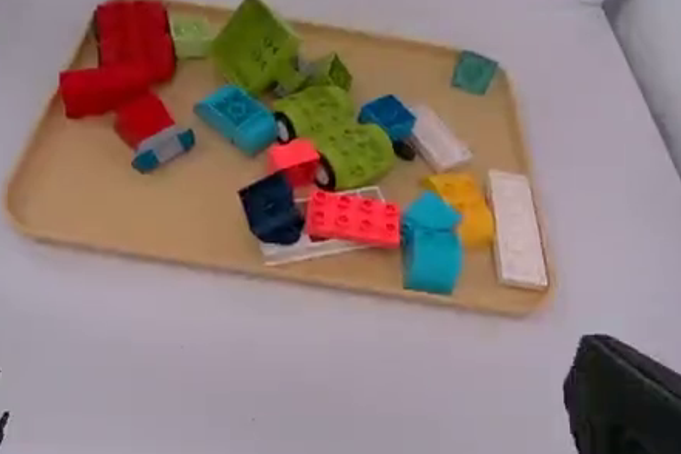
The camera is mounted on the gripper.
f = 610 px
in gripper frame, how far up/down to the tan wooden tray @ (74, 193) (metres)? The TCP, moving up or down in the gripper's own frame to center on the tan wooden tray @ (74, 193), needs to go 0.137 metres down.
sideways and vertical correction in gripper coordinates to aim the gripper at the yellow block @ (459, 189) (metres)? The in-plane displacement from the gripper axis to the yellow block @ (459, 189) amounts to 0.129 metres right and 0.148 metres down.
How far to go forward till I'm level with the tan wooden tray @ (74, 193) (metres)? Along the tool axis, the tan wooden tray @ (74, 193) sits beyond the tool tip by 0.294 metres.
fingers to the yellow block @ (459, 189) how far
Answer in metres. The gap between the jaw tips and the yellow block @ (459, 189) is about 0.375 metres.
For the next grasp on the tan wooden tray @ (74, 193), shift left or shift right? To center on the tan wooden tray @ (74, 193), the arm must translate left.
